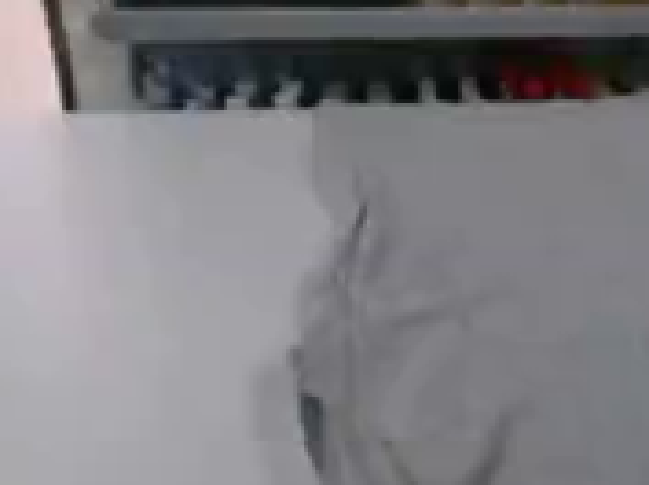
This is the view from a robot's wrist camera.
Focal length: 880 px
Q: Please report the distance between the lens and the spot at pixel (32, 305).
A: around 36.0 centimeters
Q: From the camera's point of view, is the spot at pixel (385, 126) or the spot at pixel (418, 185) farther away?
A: the spot at pixel (385, 126)
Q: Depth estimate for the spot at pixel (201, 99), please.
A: around 142.8 centimeters
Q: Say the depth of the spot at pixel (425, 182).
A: around 47.0 centimeters
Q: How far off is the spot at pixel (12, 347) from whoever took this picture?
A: around 32.9 centimeters
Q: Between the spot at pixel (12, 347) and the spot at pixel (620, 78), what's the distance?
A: around 136.6 centimeters
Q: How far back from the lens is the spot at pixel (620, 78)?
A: around 150.3 centimeters
